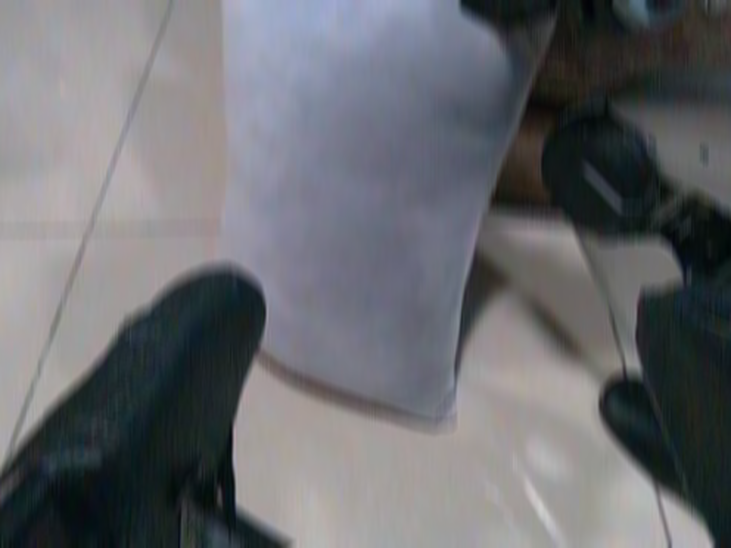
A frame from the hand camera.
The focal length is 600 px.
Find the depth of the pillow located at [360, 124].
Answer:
38.9 cm
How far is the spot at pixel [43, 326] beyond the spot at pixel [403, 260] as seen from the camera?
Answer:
20.2 cm
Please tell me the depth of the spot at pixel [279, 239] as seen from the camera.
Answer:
46.5 cm
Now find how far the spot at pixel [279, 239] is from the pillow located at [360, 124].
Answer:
12.1 cm
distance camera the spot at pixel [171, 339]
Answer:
7.4 cm
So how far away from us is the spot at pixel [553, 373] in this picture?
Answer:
63.2 cm
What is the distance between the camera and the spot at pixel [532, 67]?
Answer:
37.1 cm
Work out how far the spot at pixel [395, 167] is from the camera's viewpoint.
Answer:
40.2 cm
